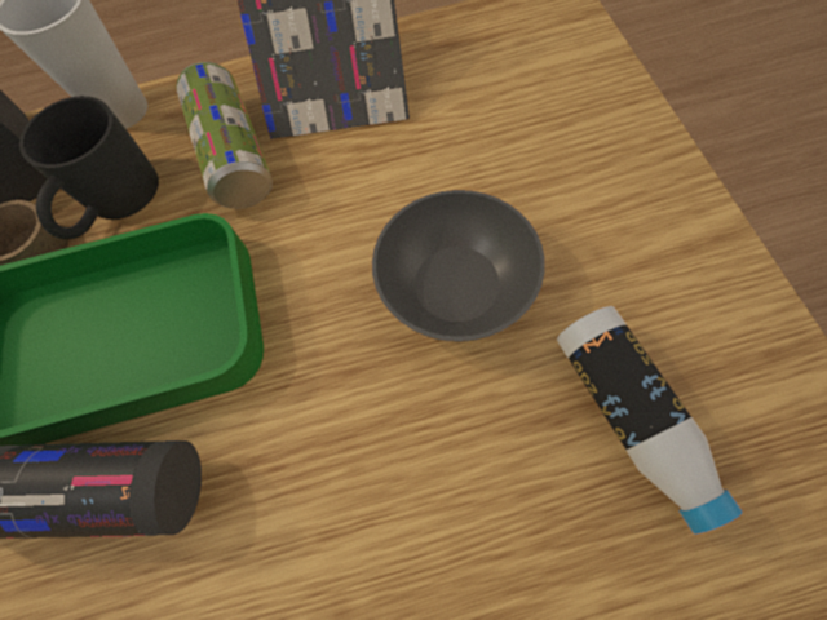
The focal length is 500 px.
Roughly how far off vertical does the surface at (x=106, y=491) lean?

81°

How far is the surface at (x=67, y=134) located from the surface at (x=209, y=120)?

12.8 cm

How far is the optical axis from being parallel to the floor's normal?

24°

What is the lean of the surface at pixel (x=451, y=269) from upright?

90°

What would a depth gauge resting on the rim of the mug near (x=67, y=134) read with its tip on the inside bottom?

6.6 cm

